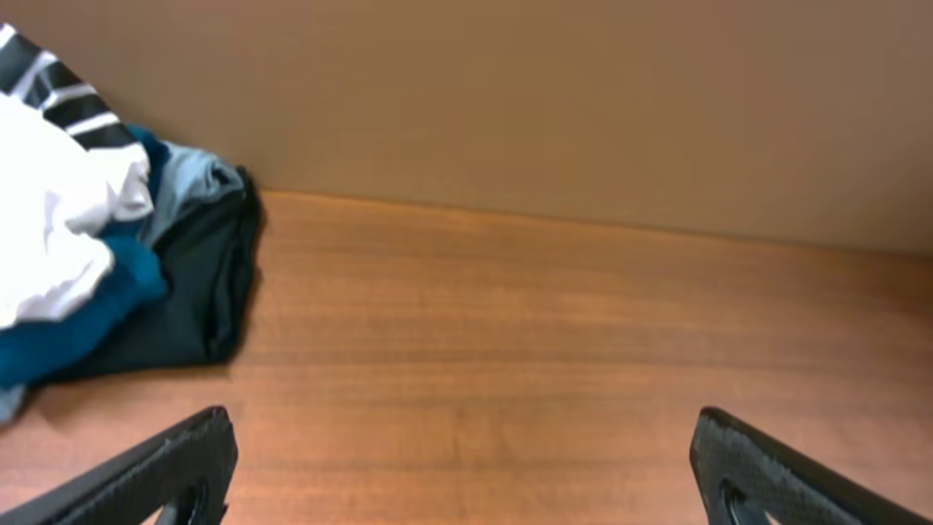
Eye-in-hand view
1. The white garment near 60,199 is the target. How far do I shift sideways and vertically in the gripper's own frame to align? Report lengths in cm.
left by 27.6 and down by 2.8
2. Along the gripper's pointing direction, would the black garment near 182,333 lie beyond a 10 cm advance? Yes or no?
yes
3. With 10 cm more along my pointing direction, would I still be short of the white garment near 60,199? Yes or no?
yes
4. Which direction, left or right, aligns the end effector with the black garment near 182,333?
left
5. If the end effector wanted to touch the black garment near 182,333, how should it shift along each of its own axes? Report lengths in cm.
left by 20.9, down by 12.5 and forward by 21.7
